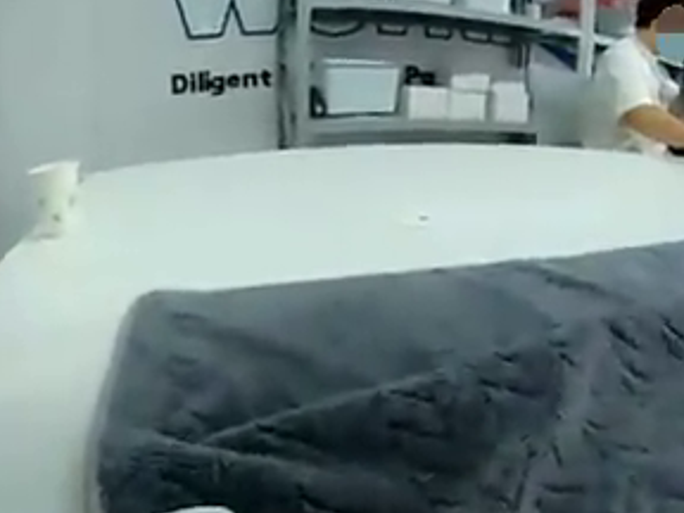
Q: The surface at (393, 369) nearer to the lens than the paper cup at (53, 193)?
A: Yes
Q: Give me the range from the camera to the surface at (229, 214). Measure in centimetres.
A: 59.0 centimetres
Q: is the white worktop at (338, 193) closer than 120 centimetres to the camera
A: Yes
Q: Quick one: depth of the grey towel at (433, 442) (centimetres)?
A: 20.1 centimetres
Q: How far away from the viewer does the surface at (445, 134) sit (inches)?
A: 114.0 inches
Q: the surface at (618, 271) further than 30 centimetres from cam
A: Yes
